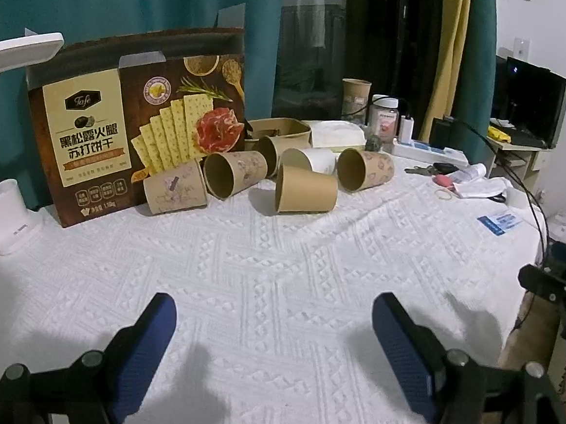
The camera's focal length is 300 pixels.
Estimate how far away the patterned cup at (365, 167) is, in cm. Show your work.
Physical size ≈ 6.5 cm
Edge pixels: (365, 150), (365, 189)
Apparent size = 189 - 150 = 39 px
Depth = focal length · physical size / apparent size = 300 · 6.5 / 39 = 50.0 cm
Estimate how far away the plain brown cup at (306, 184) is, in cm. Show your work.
Physical size ≈ 5.9 cm
Edge pixels: (304, 211), (308, 170)
Apparent size = √((308 - 304)² + (211 - 170)²) = 41 px
Depth = focal length · physical size / apparent size = 300 · 5.9 / 41 = 43.2 cm
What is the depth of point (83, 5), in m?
0.321
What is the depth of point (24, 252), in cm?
32.7
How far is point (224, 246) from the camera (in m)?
0.375
